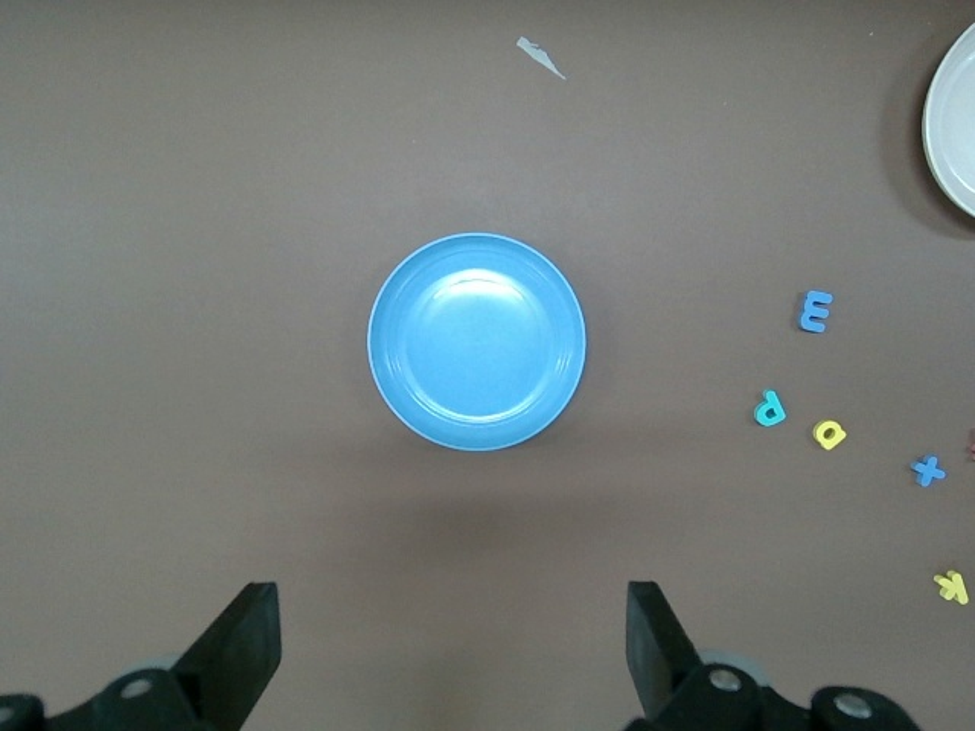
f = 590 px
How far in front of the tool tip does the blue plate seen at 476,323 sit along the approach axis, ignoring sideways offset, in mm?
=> 393 mm
